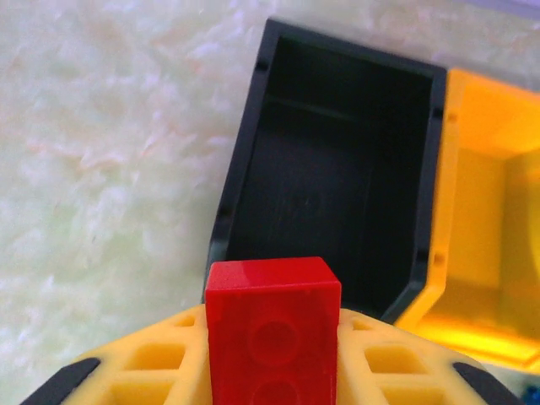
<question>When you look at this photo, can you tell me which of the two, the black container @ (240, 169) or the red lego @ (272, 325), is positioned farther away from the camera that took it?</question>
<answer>black container</answer>
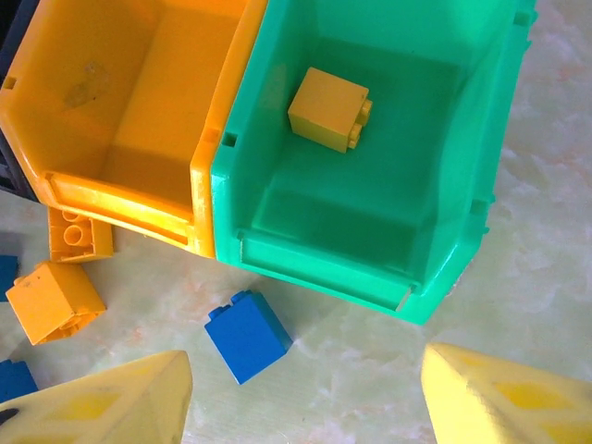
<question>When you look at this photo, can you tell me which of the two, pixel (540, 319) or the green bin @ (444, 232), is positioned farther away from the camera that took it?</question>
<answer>pixel (540, 319)</answer>
